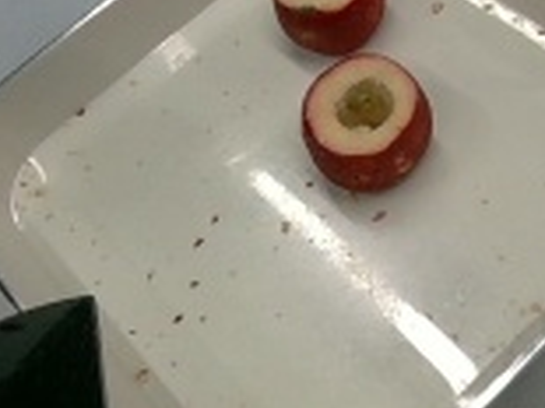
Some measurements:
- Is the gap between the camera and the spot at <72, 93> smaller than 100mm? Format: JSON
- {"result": false}
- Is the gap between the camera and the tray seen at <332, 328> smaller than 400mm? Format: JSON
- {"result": true}
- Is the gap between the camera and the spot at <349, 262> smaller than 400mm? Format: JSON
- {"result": true}
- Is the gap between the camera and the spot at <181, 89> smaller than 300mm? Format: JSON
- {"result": true}
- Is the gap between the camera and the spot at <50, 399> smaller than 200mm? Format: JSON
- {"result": true}
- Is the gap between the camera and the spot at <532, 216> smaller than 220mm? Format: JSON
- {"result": true}
